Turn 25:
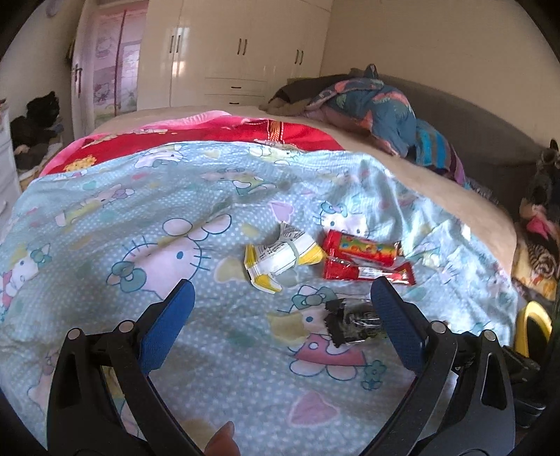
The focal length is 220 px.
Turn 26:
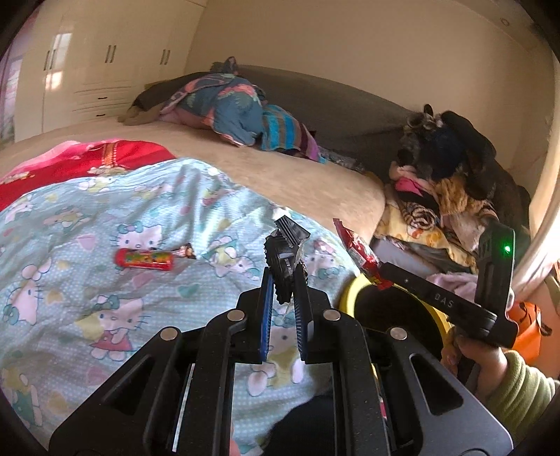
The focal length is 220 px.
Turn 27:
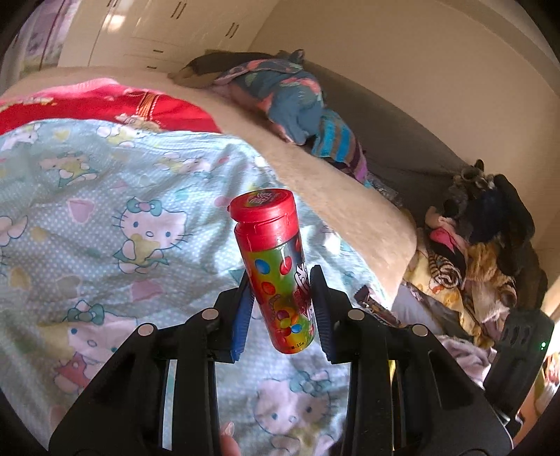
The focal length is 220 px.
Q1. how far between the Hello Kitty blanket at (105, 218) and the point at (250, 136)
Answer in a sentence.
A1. A string stretched from the Hello Kitty blanket at (105, 218) to the point at (250, 136) would measure 69.6 cm.

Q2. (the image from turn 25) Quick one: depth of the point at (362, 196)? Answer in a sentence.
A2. Looking through the camera, the point at (362, 196) is about 37.2 cm away.

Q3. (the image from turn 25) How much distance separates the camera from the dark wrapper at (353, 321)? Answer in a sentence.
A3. The range from the camera to the dark wrapper at (353, 321) is 16.0 cm.

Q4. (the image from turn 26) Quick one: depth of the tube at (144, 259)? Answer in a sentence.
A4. The camera's distance to the tube at (144, 259) comes out to 26.7 cm.

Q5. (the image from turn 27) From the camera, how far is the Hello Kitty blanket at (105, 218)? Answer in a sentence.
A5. Relative to the camera, the Hello Kitty blanket at (105, 218) sits at a depth of 18.9 cm.

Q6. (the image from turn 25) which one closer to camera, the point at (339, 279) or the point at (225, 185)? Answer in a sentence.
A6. Between the point at (339, 279) and the point at (225, 185), the one that comes first in depth is the point at (339, 279).

